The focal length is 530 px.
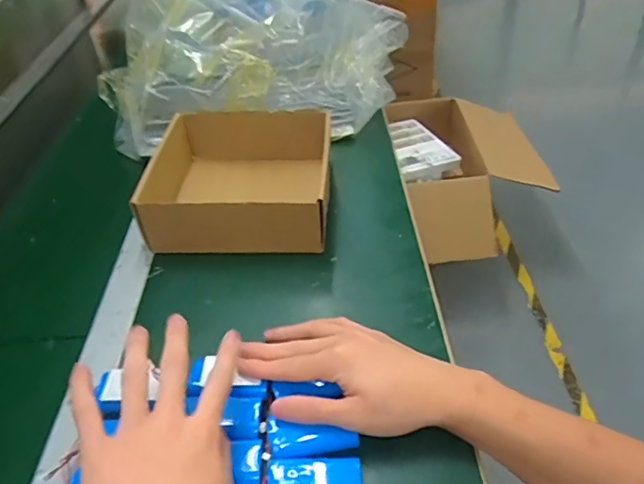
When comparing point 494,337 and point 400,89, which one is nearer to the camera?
point 494,337

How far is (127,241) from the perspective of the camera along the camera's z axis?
1.946ft

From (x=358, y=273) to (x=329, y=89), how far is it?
307mm

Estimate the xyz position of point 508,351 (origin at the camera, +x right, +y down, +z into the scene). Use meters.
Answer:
(0.475, 0.279, 1.349)

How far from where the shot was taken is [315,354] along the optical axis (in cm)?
41.5

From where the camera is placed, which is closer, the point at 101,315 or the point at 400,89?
the point at 101,315

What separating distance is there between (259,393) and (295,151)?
0.364 metres

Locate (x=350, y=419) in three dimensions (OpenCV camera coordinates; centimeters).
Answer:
(2.1, 13.1, 39.0)

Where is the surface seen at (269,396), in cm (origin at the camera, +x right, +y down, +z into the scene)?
(-4.2, 12.4, 42.5)

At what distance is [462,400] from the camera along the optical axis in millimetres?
387

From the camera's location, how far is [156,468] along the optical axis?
1.031ft

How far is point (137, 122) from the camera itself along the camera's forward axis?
71.9 centimetres

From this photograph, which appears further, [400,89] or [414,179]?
[400,89]

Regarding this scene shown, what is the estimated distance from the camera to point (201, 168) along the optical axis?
0.705 m

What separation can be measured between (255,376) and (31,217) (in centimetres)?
42.2

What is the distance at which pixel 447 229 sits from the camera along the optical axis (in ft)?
4.595

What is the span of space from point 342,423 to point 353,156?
0.417 metres

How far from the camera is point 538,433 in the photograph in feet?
1.227

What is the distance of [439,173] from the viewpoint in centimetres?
139.6

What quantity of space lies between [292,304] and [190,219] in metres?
0.139

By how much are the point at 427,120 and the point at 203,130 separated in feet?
3.367

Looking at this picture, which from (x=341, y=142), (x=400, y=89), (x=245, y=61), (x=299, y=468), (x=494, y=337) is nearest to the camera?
(x=299, y=468)

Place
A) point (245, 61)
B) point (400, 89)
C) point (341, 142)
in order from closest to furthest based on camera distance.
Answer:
1. point (245, 61)
2. point (341, 142)
3. point (400, 89)
